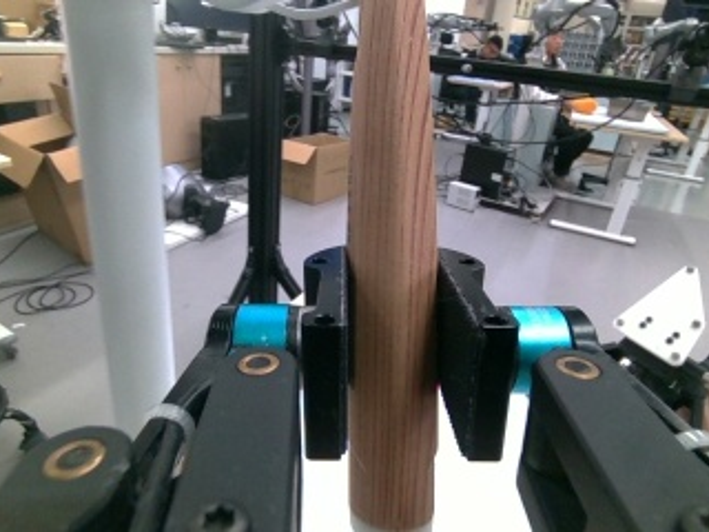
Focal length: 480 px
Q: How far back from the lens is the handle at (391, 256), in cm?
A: 9.3 cm
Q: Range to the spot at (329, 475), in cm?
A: 48.6 cm
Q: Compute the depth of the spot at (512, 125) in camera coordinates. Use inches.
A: 130.2 in
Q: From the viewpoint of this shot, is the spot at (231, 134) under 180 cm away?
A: Nope
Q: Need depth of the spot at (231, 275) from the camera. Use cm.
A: 216.6 cm
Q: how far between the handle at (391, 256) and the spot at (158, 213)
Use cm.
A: 7.2 cm
